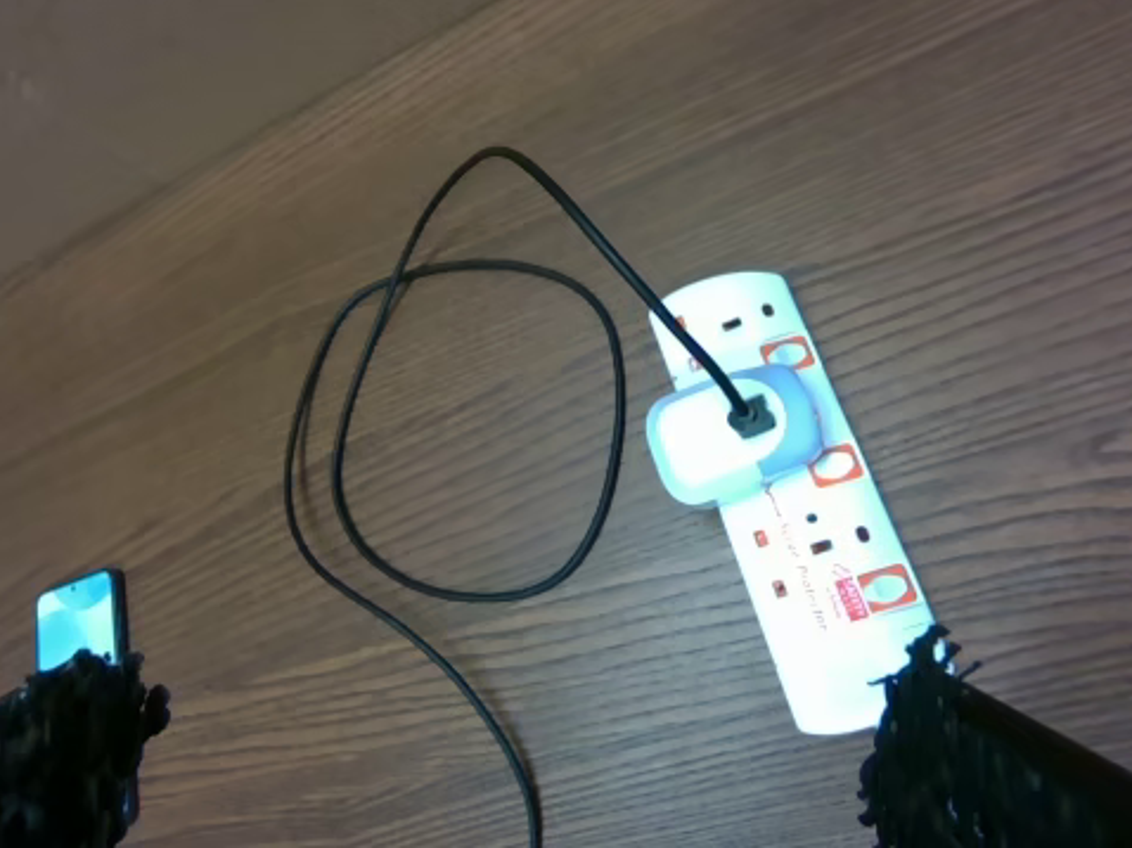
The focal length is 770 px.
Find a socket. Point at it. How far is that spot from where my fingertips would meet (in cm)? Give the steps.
Where the fingertips would meet: pixel (514, 700), depth ≈ 9.5 cm
Socket: pixel (806, 553), depth ≈ 32.4 cm
Ahead = object depth − fingertip depth = 32.4 − 9.5 = 22.9 cm
Right of the fingertips ≈ 12.3 cm
Down from the fingertips ≈ 2.2 cm
Straight-line distance = √(ahead² + right² + down²) = √(22.9² + 12.3² + 2.2²) = 26.1 cm
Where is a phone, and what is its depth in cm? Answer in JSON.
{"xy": [84, 624], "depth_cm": 50.3}
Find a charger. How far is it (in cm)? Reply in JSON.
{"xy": [711, 441], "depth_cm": 31.9}
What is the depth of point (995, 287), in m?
0.34
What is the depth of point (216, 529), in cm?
48.9
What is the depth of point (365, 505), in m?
0.45
